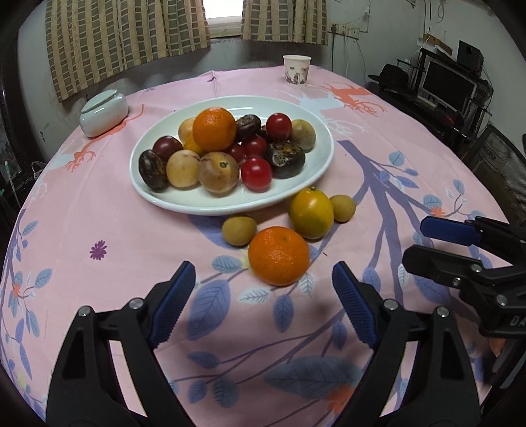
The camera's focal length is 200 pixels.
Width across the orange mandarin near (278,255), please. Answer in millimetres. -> ~44 mm
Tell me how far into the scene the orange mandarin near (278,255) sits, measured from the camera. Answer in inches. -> ~5.2 in
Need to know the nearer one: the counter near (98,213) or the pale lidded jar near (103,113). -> the counter
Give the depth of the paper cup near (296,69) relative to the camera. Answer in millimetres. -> ~409 mm
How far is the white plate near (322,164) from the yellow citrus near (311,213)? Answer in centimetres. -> ~7.2 cm
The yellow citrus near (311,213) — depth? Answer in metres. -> ~0.152 m
